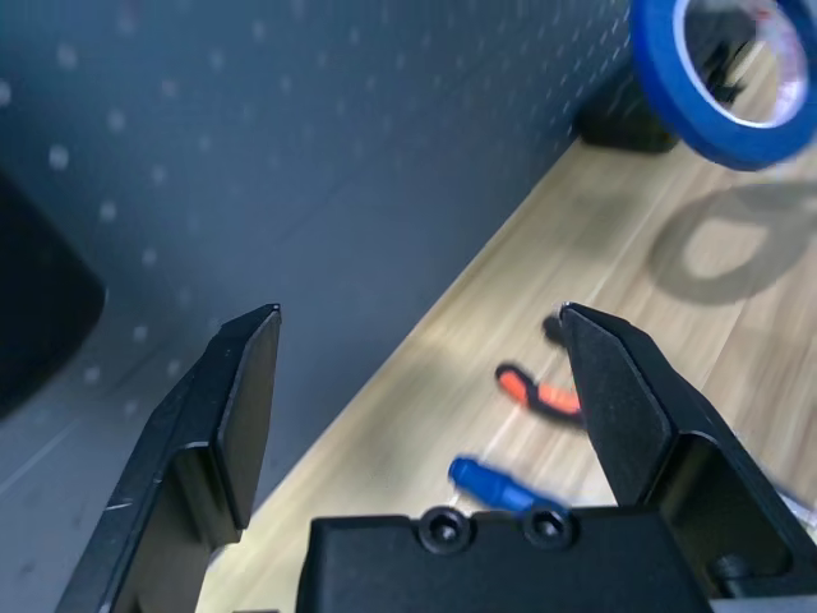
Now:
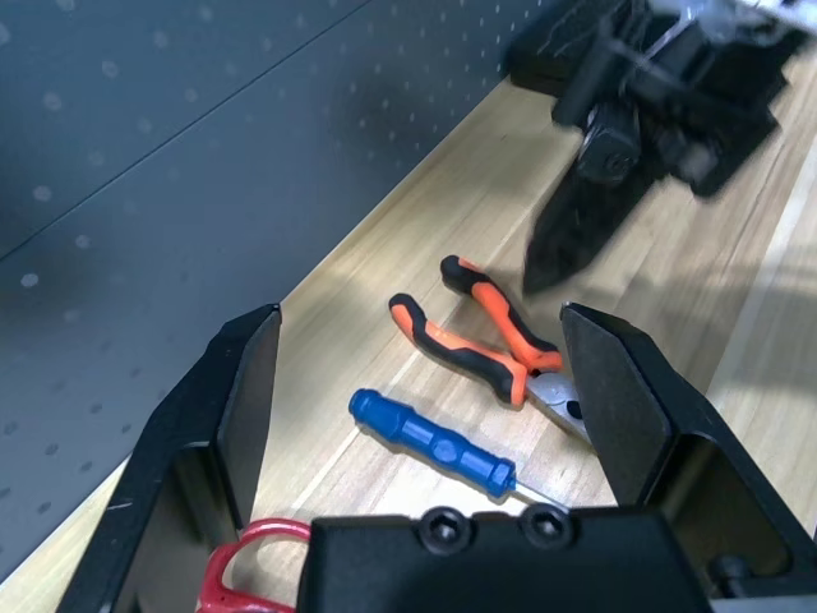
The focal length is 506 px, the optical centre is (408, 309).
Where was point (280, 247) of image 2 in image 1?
[375, 321]
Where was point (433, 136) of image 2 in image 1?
[510, 203]
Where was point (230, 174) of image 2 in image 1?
[332, 260]
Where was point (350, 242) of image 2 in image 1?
[438, 310]
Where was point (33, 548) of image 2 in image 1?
hidden
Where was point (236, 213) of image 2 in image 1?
[337, 294]
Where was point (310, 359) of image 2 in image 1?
[408, 426]
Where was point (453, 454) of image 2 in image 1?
hidden
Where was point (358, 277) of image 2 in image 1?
[448, 344]
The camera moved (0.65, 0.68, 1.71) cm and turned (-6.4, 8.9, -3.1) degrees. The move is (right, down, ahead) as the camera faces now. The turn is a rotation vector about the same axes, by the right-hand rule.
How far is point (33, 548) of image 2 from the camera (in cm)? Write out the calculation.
Match in image 1: hidden, so can't triangulate
Depth by eye ≈ 26.0 cm
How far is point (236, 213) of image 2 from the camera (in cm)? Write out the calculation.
Match in image 1: (337, 294)
Lens distortion: small
With the camera's turn undone = (337, 294) rotated by (6.4, -8.9, 3.1) degrees = (256, 229)
Shift in x = 256 - 236 = 20 px
Pixels from centre = 256 - 408 = -152 px
Depth = (focal length · move right - pixels from centre · move ahead) / shift = (506 · 0.65 - (-152) · 1.71) / 20 = (328.9 - (-259.92)) / 20 = 588.82 / 20 = 29.4 cm
